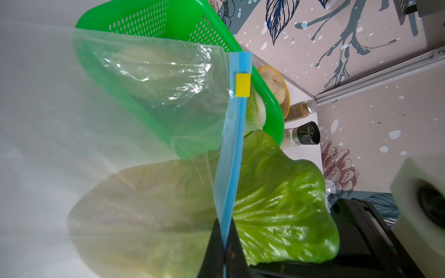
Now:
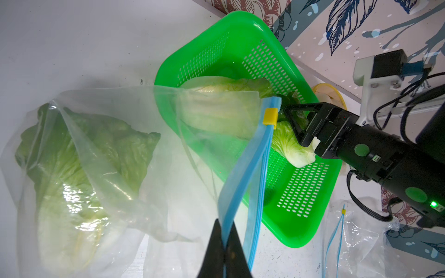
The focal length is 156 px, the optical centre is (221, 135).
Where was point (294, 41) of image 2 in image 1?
[240, 29]
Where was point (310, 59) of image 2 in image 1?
[256, 48]
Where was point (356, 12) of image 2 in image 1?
[287, 4]
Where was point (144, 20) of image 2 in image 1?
out of view
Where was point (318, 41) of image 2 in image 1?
[261, 30]
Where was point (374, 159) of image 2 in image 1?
moved
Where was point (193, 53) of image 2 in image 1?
[125, 12]
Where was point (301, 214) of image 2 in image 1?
hidden
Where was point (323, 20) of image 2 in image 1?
[262, 9]
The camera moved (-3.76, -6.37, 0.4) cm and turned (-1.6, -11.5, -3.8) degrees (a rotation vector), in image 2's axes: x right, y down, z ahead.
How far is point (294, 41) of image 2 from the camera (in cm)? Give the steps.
In image 1: (240, 29)
Lens distortion: small, but non-square pixels can throw off triangulation
Estimated depth ≈ 47.1 cm
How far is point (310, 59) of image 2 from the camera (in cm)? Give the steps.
In image 1: (256, 48)
Lens distortion: small, but non-square pixels can throw off triangulation
Estimated depth ≈ 52.3 cm
